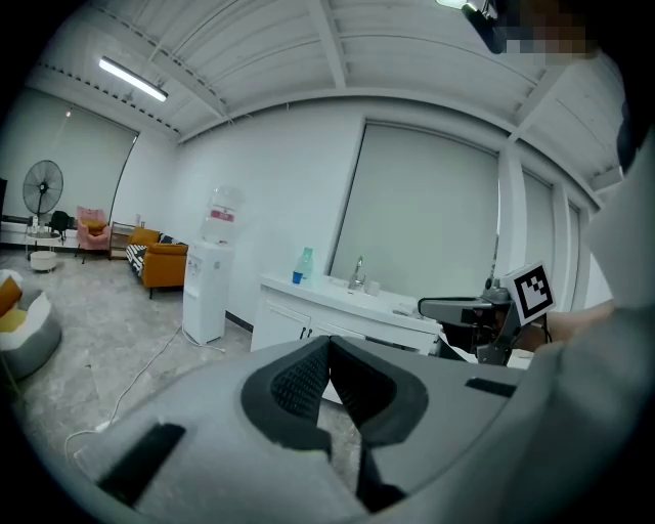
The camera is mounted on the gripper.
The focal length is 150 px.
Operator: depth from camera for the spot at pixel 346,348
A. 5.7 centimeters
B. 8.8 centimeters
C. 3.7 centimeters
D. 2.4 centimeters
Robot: B
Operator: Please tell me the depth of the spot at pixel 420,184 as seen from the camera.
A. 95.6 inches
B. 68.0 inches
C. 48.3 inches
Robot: C
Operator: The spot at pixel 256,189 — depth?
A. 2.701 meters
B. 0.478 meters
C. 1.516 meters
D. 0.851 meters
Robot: C
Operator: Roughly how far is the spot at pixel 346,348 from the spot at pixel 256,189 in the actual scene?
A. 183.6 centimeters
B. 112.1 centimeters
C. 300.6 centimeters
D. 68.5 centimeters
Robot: A
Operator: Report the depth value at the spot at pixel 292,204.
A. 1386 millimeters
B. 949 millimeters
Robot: A
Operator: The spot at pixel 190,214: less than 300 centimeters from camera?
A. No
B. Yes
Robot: B
